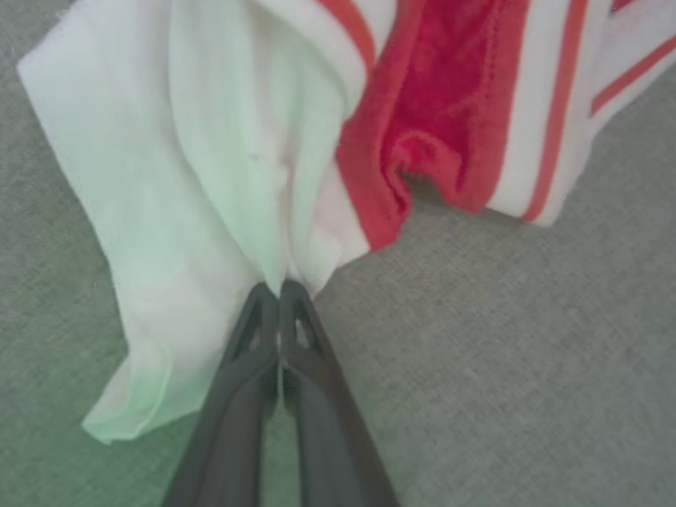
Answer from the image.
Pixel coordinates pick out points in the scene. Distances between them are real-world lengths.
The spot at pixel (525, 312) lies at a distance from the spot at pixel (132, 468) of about 0.115 meters.
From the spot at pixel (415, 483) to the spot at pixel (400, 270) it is 0.057 meters.
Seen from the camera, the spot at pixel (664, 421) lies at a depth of 0.131 meters.
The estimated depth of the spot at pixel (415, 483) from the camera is 0.119 meters.
